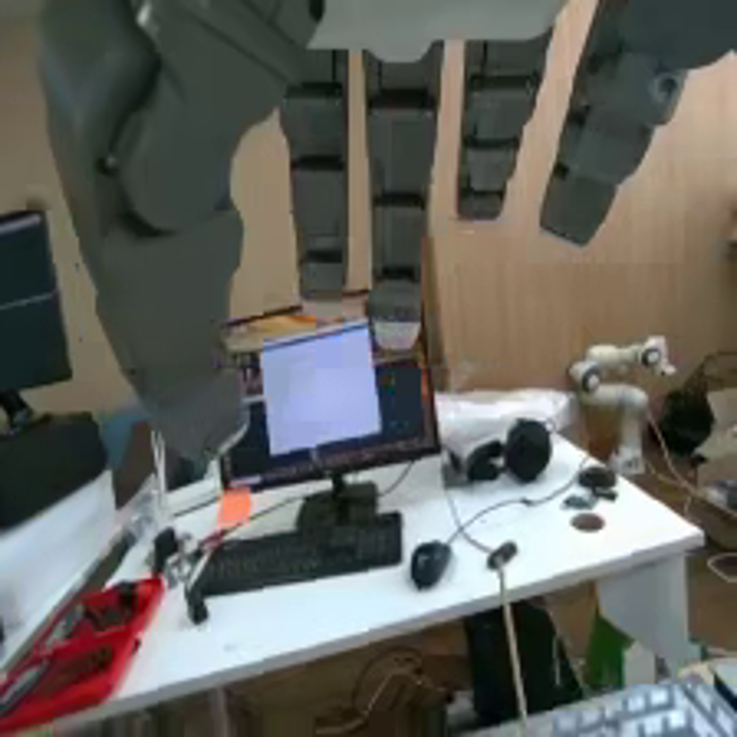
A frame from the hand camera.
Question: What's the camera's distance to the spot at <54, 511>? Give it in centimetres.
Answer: ~106.1 cm.

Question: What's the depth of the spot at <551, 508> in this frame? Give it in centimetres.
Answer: ~93.2 cm.

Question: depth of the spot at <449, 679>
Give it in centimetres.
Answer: ~157.6 cm.

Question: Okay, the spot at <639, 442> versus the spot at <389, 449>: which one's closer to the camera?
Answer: The spot at <389, 449>.

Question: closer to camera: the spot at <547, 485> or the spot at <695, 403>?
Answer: The spot at <547, 485>.

